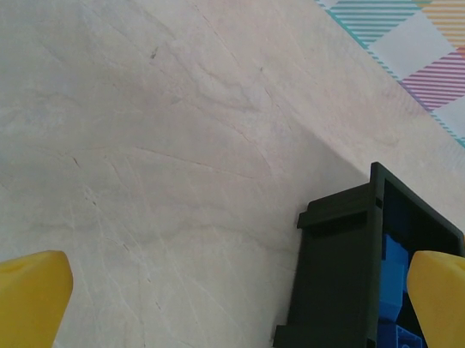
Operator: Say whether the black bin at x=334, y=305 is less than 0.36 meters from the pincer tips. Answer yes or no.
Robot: Yes.
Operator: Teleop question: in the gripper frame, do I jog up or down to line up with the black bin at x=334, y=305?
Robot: Down.
